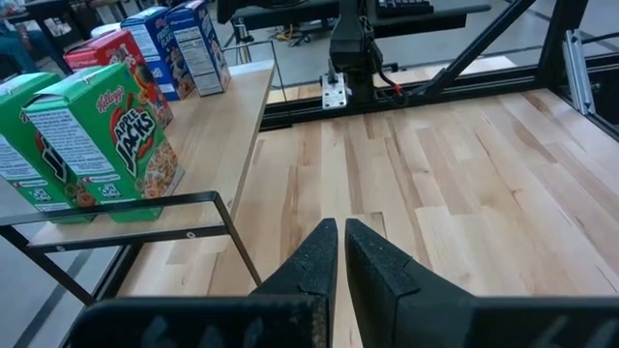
Operator: how far is the spot at pixel <359, 282> from the spot at pixel <493, 221> in real life
Tell me briefly.
Robot: Looks like 38.4 cm.
Operator: what is distance of the spot at pixel <334, 254> to the camera
Tell me briefly.
Robot: Roughly 7.7 cm.
Operator: Of the two, the spot at pixel <300, 117> and the spot at pixel <359, 282>, which one is farther back? Tell me briefly.
Robot: The spot at pixel <300, 117>, it's more distant.
Operator: Is the gap between the camera and the spot at pixel <514, 230> smaller than 22 cm?
Robot: No
